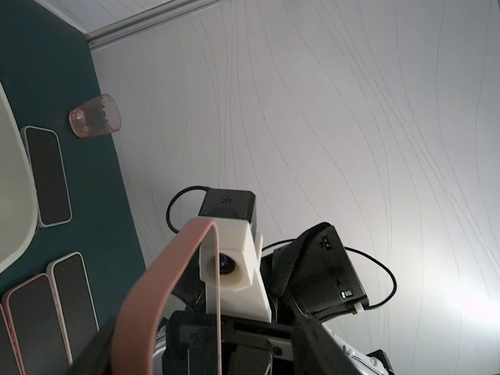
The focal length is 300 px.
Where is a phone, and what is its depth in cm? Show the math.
Position in the image: (39, 138)
Edges: (38, 127), (57, 224)
Apparent size = √((57 − 38)² + (224 − 127)²) = 99 px
True size ≈ 15.0 cm
Depth = focal length × true size / apparent size = 300 × 15.0 / 99 = 45.5 cm
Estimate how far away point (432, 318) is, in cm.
69.3
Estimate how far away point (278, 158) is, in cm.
73.4
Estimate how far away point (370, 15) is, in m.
0.689
